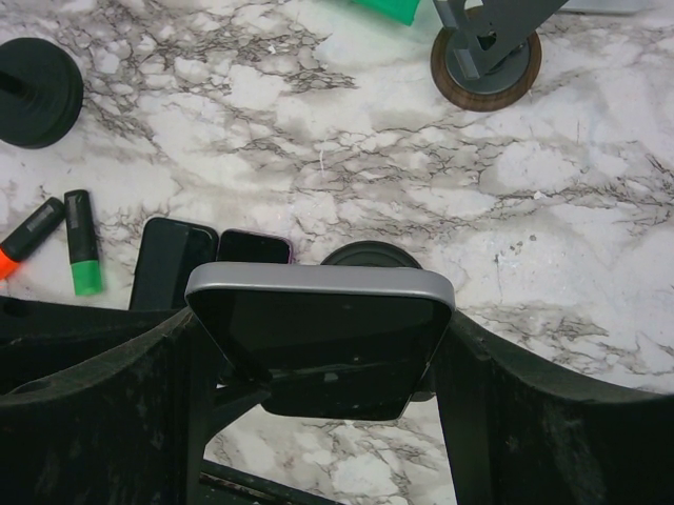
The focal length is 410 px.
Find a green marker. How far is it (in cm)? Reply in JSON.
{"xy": [82, 246], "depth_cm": 40.1}
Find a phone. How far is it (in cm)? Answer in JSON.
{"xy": [242, 246], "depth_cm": 38.1}
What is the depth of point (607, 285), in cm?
34.6
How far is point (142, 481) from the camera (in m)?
0.086
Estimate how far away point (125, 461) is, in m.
0.080
